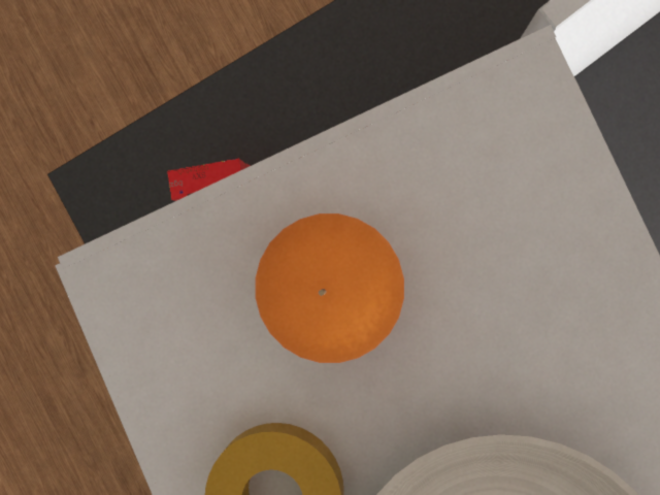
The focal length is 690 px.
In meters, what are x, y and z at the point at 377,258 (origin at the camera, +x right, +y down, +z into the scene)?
(0.021, 0.005, 0.310)

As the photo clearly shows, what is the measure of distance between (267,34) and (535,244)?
171.0cm

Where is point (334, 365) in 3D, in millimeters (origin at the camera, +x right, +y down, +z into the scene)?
(2, 63, 367)

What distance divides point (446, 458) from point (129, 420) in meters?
0.17

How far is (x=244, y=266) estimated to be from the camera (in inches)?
14.62

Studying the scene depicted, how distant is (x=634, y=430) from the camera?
355mm

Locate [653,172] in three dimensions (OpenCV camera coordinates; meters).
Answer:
(0.447, -0.103, 0.974)

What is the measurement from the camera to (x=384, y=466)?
365mm

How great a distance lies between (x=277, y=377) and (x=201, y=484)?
0.07m

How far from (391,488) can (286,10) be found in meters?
1.79

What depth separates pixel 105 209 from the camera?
1036mm

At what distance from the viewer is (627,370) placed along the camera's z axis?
1.166 feet

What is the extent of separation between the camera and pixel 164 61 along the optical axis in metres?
1.96

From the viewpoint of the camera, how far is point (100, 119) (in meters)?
1.97

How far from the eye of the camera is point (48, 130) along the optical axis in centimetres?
198.5

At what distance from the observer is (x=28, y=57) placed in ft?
6.54

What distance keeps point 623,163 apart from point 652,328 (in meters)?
0.69
